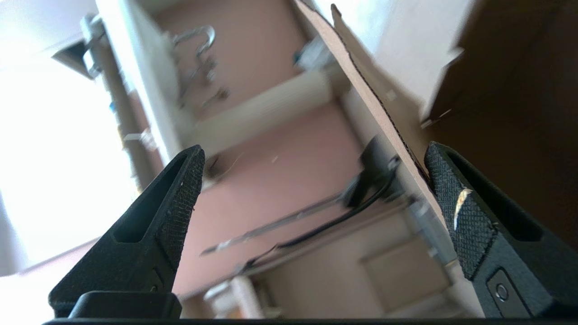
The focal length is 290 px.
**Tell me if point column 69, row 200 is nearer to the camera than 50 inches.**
nope

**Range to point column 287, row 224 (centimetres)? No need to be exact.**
145

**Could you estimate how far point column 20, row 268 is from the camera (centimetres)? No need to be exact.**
163

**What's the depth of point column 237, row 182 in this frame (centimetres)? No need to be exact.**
153

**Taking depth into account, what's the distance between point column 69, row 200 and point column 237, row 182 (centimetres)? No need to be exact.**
104

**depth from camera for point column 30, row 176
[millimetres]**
1724

